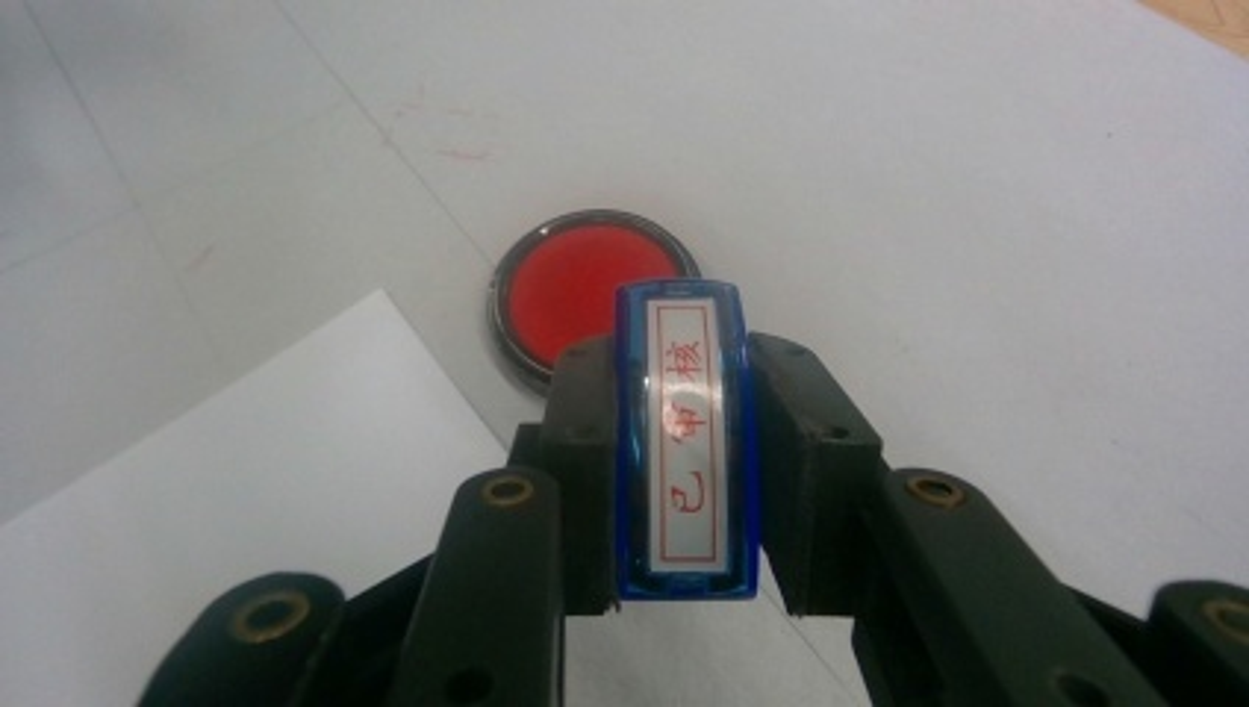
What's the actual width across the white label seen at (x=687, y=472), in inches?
0.4 inches
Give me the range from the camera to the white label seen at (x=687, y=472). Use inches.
3.5 inches
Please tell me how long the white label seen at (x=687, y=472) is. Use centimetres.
4.1 centimetres
